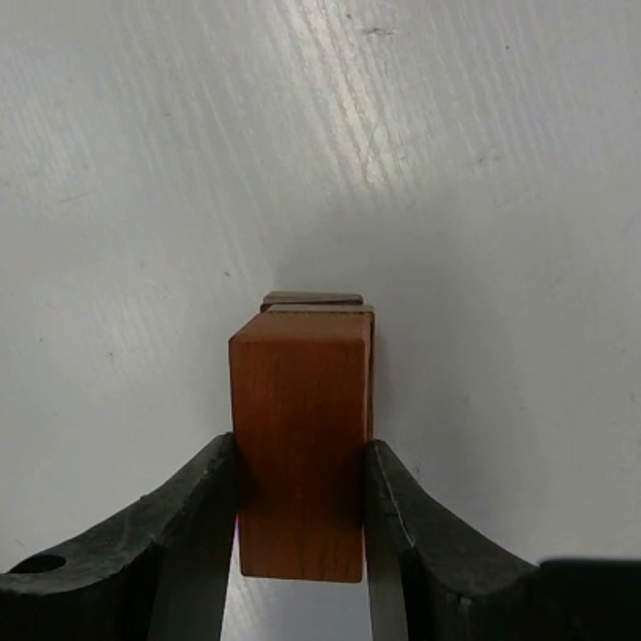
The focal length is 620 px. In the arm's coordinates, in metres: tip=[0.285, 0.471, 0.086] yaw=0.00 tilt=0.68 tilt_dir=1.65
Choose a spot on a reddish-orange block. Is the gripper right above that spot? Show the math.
Reddish-orange block: at (303, 443)
Spot straight below the gripper: (299, 452)
Error right in the picture ≈ 0.002 m
Error up in the picture ≈ 0.006 m
Picture right, in the arm's axes = (cos(yaw), sin(yaw)) = (cos(0.00), sin(0.00)) = (1.000, 0.000)
Picture up, in the arm's axes = (-sin(yaw), cos(yaw)) = (0.000, 1.000)
Move = error right · picture right + error up · picture up = 0.002 · (1.000, 0.000) + 0.006 · (0.000, 1.000) = (0.002, 0.006) m
New position = tip + move = (0.285, 0.471) + (0.002, 0.006) = (0.287, 0.477) m
Distance to move = √(0.002² + 0.006²) = 0.006 m
Lined up (within 0.02 m)? 0.006 < 0.02, so yes
